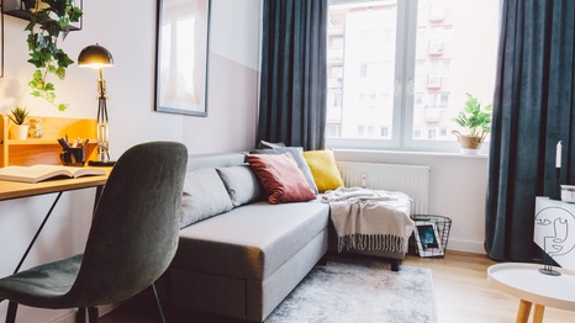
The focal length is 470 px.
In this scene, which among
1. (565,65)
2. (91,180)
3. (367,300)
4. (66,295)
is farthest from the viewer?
(565,65)

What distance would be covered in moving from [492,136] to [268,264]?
255 cm

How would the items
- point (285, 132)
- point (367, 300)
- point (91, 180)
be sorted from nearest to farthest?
point (91, 180)
point (367, 300)
point (285, 132)

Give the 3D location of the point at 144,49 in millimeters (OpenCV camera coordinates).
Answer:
(-820, -635, 2684)

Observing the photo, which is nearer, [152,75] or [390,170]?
[152,75]

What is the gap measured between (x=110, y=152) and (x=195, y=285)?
0.82m

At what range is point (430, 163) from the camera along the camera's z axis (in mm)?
4216

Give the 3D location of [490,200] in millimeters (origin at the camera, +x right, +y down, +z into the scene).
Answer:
(1576, 317, 3924)

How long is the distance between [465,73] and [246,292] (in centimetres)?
309

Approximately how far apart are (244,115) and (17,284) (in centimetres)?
310

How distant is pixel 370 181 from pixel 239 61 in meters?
1.56

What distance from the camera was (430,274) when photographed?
11.1ft

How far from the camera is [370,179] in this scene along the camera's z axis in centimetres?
428

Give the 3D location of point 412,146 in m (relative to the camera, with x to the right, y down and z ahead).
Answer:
(1.10, -0.13, 4.42)

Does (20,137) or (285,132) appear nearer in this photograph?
(20,137)

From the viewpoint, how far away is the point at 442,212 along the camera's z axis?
13.8ft

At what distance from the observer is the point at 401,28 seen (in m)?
4.44

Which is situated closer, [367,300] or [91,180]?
[91,180]

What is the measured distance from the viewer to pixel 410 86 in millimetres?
4401

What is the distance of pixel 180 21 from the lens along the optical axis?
3076mm

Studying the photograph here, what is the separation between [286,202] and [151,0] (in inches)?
61.8

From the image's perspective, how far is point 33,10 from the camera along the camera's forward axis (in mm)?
1761

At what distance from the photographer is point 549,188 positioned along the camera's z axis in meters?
3.74
